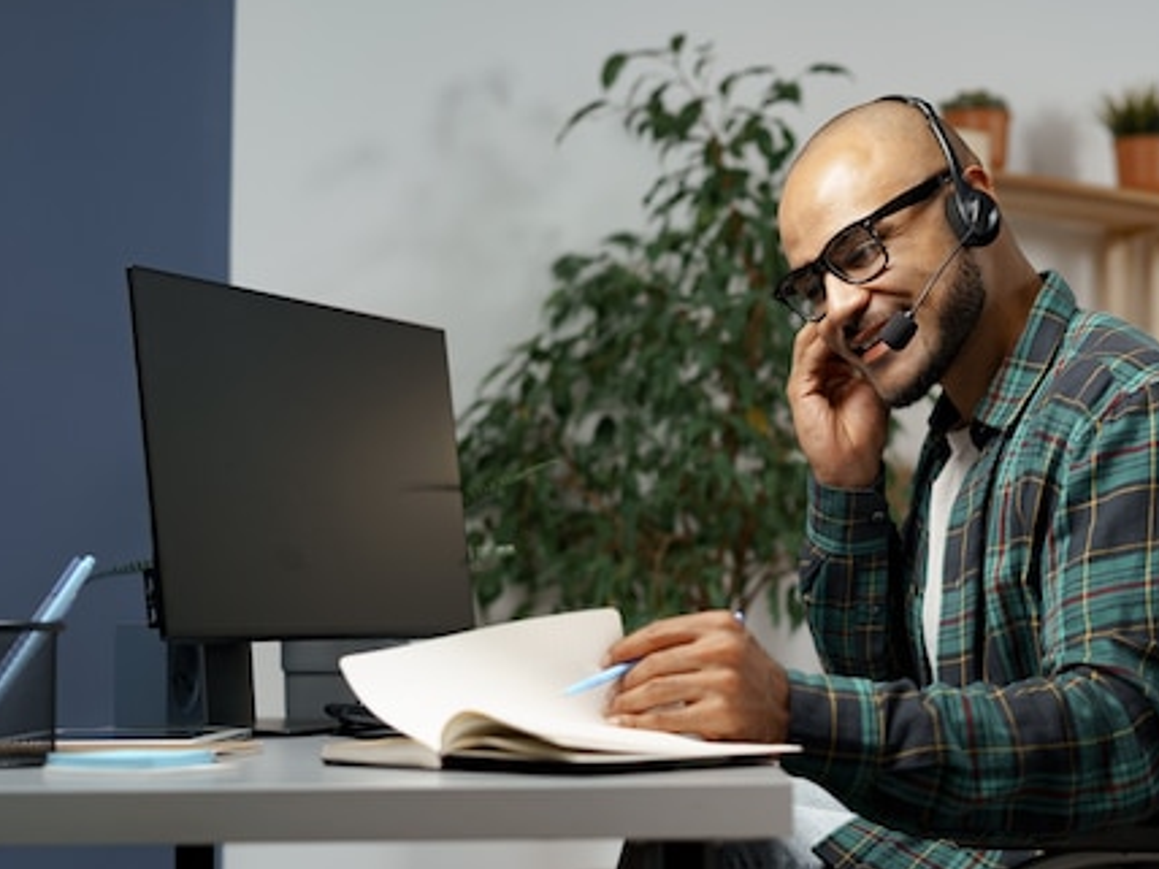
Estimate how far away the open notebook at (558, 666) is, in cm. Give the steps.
Edges: (324, 749), (798, 749)
Actual span ≈ 27.2 cm
Span in pixels = 798 - 324 = 474 px
Focal length ≈ 1950 px
Depth = focal length * actual span / span in pixels = 1950 * 27.2 / 474 = 111.9 cm
